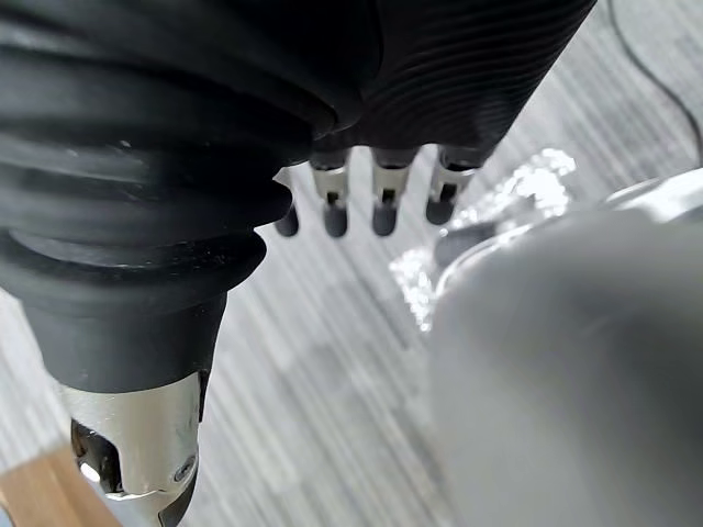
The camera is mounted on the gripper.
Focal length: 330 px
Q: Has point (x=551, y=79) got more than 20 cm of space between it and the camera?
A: yes
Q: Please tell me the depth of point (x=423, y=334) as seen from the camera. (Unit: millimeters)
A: 595
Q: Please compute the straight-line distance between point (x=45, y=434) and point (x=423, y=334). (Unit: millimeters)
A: 926
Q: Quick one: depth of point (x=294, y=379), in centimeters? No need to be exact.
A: 68
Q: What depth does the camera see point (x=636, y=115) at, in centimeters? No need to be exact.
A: 50
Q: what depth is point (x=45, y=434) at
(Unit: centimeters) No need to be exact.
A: 79
